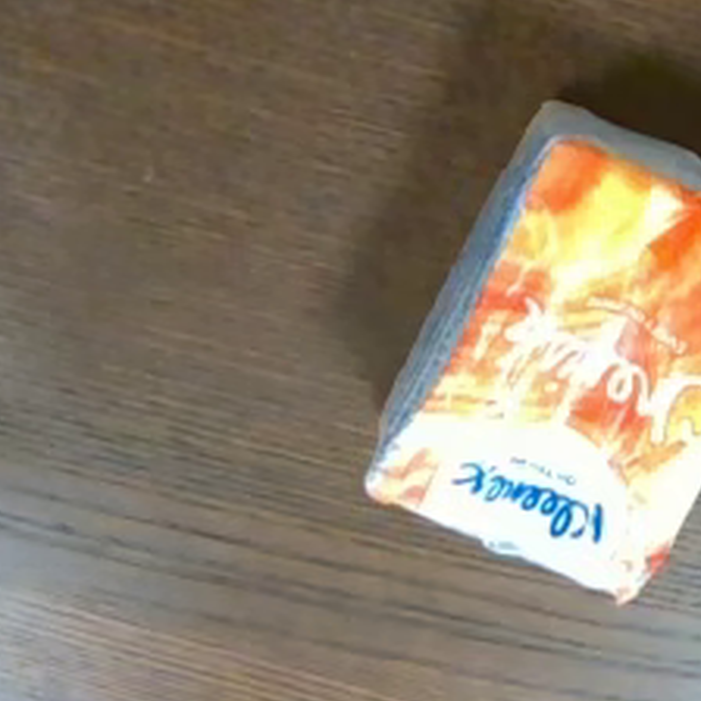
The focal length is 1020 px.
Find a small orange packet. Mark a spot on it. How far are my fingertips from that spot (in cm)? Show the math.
Where the fingertips would meet: at (443, 584), depth ≈ 9.5 cm
Small orange packet: at (627, 295), depth ≈ 16.6 cm
Forward = object depth - fingertip depth = 16.6 - 9.5 = 7.1 cm
Right of the fingertips ≈ 2.9 cm
Down from the fingertips ≈ -2.2 cm
Straight-line distance = sqrt(forward^2 + right^2 + down^2) = sqrt(7.1^2 + 2.9^2 + (-2.2)^2) = 8.0 cm
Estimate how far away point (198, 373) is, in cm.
20.8
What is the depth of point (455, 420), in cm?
17.6
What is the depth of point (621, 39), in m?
0.18
